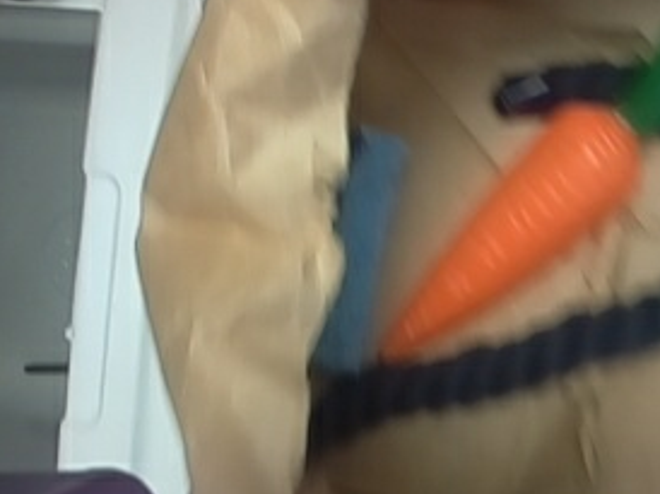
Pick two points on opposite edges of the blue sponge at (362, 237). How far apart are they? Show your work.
True size ~ 6.9 cm
Edges: (339, 372), (381, 132)
Size in the image = sqrt((381 - 339)**2 + (372 - 132)**2) = 244 px
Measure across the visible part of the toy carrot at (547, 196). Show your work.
True size ~ 2.8 cm
Edges: (513, 165), (588, 233)
Size in the image = sqrt((588 - 513)**2 + (233 - 165)**2) = 101 px
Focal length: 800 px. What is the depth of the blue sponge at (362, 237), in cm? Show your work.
Distance from the camera = focal length * true size / size in the image = 800 * 6.9 / 244 = 22.6 cm
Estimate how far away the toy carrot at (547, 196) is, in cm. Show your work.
Distance from the camera = focal length * true size / size in the image = 800 * 2.8 / 101 = 22.2 cm
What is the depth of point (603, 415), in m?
0.239
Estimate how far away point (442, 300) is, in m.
0.230
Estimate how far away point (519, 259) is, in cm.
22.3
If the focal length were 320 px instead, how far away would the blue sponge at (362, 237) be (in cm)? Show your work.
Distance from the camera = focal length * true size / size in the image = 320 * 6.9 / 244 = 9.0 cm
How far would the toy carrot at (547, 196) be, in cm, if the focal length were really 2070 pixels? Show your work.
Distance from the camera = focal length * true size / size in the image = 2070 * 2.8 / 101 = 57.4 cm
